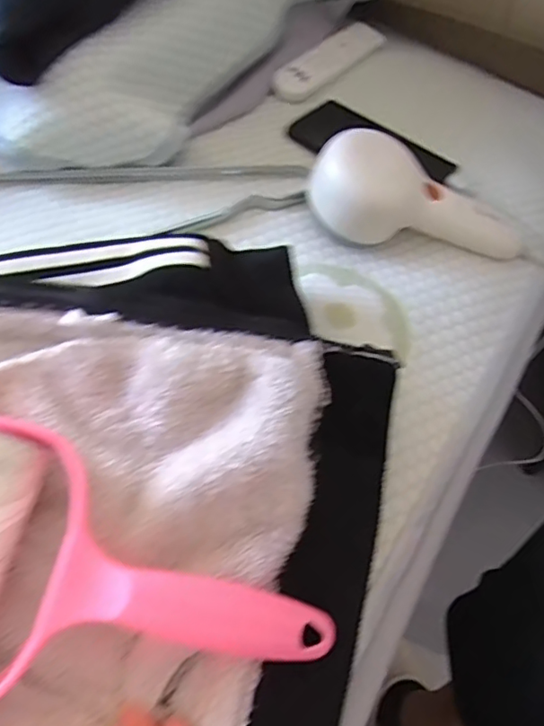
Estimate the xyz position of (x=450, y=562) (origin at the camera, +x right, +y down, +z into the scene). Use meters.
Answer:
(0.243, 0.272, 0.757)

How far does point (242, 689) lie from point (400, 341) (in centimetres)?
23.4

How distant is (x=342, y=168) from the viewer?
15.55 inches

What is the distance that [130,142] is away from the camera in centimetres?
42.6

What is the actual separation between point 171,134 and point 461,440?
1.035ft

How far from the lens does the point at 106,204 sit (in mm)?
435

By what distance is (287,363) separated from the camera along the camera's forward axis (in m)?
0.282

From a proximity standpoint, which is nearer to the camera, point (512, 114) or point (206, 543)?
point (206, 543)

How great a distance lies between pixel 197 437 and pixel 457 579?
1.995 ft

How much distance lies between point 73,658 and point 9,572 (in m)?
0.050

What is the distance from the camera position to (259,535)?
0.267 m

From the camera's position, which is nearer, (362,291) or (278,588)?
(278,588)

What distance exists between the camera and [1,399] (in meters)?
0.271

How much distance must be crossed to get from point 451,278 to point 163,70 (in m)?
0.288

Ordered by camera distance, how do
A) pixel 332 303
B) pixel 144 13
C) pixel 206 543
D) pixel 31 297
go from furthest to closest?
pixel 144 13 > pixel 332 303 > pixel 31 297 > pixel 206 543

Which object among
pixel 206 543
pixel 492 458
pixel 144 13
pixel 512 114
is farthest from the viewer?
pixel 492 458

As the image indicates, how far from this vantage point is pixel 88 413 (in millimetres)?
283

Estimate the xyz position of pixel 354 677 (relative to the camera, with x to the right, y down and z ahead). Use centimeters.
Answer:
(4.0, 15.3, 27.1)

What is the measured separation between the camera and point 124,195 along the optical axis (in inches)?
17.51

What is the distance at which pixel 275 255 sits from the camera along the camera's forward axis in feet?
1.186

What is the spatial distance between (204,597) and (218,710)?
52mm

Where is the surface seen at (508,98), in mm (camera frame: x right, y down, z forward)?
(253, -283, 596)

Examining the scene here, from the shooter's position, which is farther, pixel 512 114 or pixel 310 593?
pixel 512 114
